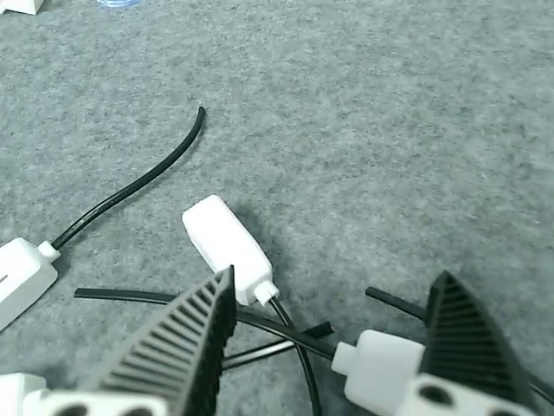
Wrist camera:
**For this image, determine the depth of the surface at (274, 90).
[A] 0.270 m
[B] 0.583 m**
A

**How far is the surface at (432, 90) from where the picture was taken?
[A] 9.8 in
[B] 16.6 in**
A

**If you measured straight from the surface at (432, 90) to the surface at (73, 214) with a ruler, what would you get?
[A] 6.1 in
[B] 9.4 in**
B

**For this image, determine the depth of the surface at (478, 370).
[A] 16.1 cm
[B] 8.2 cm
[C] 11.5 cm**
B

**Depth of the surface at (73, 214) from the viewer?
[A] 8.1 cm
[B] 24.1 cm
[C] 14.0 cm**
B

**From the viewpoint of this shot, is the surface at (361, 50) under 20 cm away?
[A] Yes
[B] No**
B

